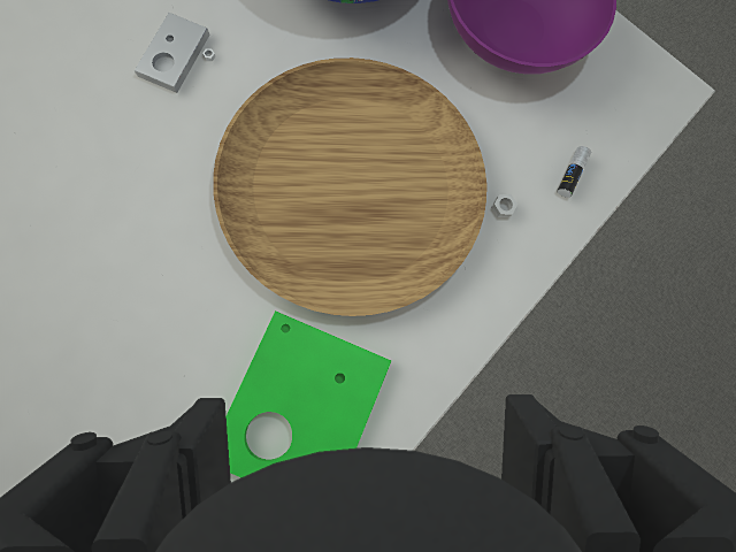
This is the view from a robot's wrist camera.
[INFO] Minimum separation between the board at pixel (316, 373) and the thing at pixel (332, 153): 14 mm
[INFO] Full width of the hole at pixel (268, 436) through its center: 39 mm
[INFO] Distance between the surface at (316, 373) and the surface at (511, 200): 237 mm
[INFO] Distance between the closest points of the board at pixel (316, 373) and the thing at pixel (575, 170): 227 mm
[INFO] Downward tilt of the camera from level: 78°
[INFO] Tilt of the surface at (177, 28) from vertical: 90°
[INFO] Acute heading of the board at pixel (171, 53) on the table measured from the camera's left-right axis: 68°
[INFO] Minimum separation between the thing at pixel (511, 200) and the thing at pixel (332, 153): 13 mm
